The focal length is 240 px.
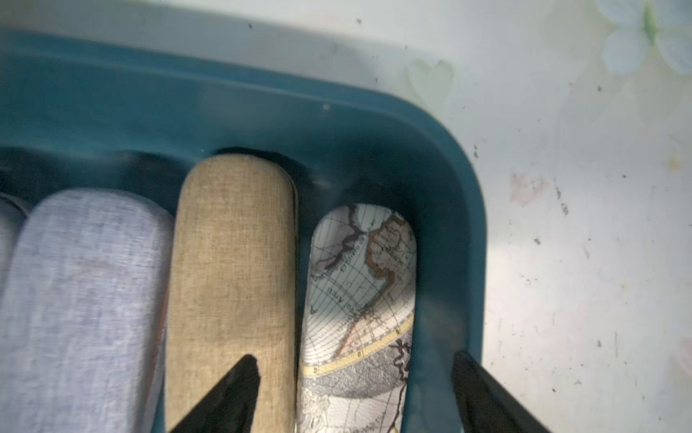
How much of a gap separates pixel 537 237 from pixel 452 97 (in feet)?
0.381

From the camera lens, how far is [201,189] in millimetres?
125

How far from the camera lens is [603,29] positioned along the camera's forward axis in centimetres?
19.1

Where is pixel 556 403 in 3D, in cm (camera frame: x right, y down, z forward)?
(15.7, 12.7, 18.2)

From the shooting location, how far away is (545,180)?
18.4 centimetres

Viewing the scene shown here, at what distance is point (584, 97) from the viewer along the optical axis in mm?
188

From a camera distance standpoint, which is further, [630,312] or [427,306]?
[630,312]

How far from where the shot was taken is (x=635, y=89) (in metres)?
0.192

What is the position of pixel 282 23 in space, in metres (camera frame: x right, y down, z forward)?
(-0.044, -0.128, 0.168)

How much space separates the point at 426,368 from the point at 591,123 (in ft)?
0.706

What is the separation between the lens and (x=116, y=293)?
114mm

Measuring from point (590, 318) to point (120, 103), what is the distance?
319 mm

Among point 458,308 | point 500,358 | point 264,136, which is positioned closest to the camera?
point 458,308

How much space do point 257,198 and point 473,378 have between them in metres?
0.117

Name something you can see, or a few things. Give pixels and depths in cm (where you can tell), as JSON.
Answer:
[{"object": "oblong map-print hard glasses case", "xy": [359, 285]}, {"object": "floral-printed counter", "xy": [561, 224], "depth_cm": 18.5}, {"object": "dark teal plastic tub", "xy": [438, 175], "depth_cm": 11.4}]

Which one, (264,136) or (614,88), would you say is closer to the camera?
(264,136)

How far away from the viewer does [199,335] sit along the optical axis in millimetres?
118

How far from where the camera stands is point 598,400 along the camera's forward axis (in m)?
0.185
